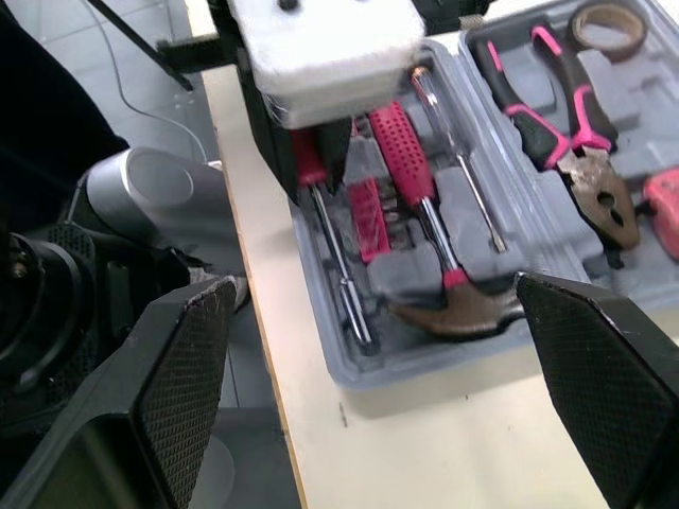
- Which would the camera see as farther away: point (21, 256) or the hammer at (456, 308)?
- point (21, 256)
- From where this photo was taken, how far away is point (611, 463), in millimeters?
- 68 mm
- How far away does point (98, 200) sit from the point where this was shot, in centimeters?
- 34.8 cm
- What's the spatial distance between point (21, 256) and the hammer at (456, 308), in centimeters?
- 24.0 cm
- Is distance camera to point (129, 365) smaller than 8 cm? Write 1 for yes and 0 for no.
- 1
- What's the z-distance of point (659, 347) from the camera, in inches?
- 2.5 in
